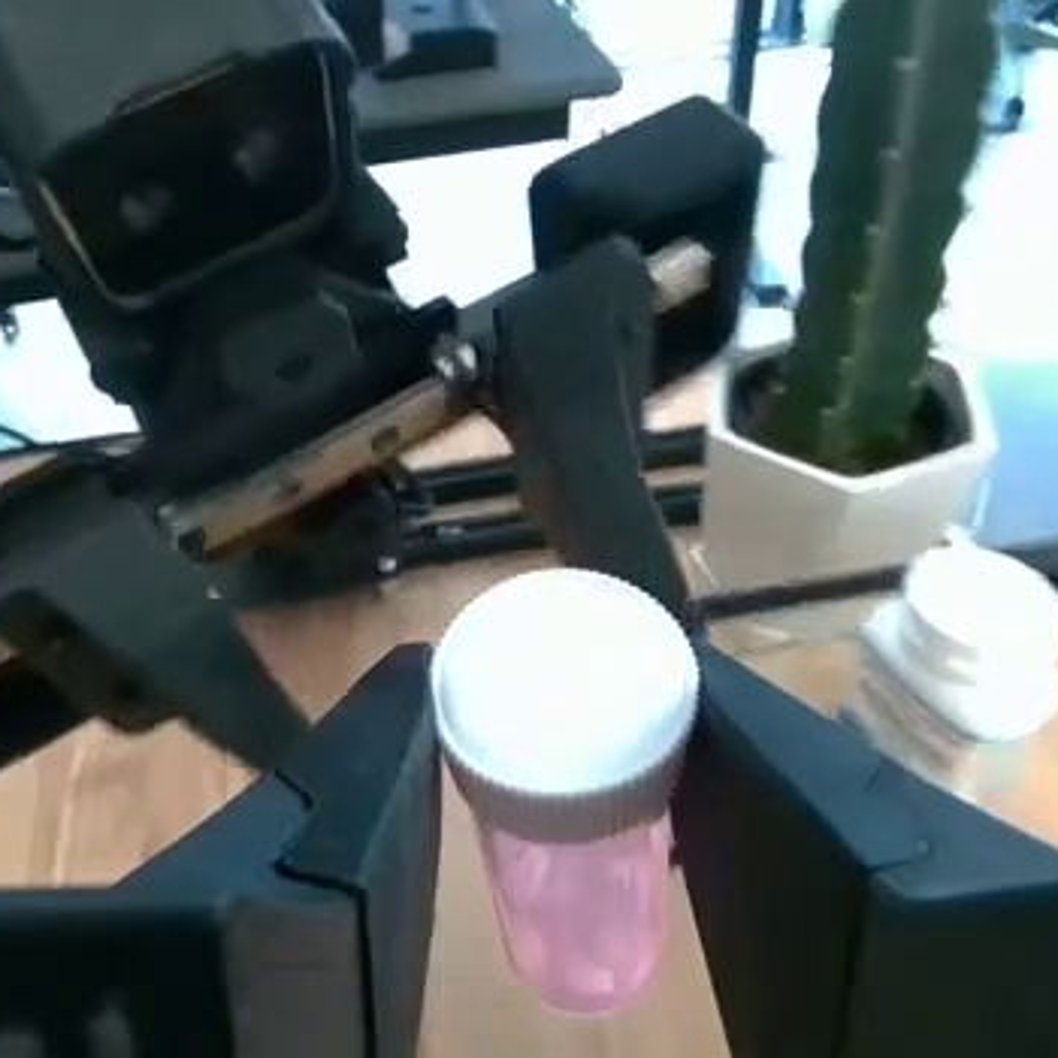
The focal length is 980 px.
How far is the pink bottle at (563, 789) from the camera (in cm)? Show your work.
Real size ≈ 2.0 cm
Opposite edges: (452, 774), (668, 804)
Apparent size = sqrt((668 - 452)^2 + (804 - 774)^2) = 218 px
Depth = focal length * real size / apparent size = 980 * 2.0 / 218 = 9.0 cm
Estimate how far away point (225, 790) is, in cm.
50.5
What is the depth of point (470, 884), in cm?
45.8
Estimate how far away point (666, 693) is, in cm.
9.0
